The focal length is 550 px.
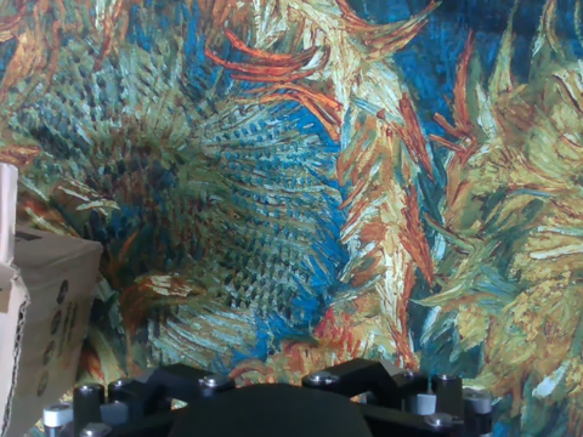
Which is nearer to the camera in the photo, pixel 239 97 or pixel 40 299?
pixel 40 299

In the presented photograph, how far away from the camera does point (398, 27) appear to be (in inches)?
16.77

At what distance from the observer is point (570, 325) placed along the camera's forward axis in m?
0.435

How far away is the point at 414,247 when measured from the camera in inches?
16.87

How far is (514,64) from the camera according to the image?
0.430 m

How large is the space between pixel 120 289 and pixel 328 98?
0.217 meters

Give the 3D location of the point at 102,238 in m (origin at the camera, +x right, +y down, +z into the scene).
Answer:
(-0.145, 0.015, 0.419)

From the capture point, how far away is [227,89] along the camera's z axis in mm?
421

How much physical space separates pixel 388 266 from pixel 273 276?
0.089 meters

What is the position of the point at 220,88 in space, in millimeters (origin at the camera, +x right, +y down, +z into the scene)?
(-55, -101, 421)

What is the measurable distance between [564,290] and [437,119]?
0.165 m

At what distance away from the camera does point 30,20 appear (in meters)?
0.414

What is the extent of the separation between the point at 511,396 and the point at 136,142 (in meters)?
0.349

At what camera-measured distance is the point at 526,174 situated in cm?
43.2

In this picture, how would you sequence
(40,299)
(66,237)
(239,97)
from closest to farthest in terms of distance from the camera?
(40,299) < (66,237) < (239,97)

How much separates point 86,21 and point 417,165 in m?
0.277

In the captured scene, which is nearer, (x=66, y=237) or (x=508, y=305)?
(x=66, y=237)

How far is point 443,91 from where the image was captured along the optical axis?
0.429 m

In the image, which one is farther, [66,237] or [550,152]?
[550,152]

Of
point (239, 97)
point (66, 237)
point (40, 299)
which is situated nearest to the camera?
point (40, 299)

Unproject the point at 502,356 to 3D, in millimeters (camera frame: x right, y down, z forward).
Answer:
(163, 107, 432)

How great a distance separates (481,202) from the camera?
0.431 m

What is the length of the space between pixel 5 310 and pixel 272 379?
7.71 inches
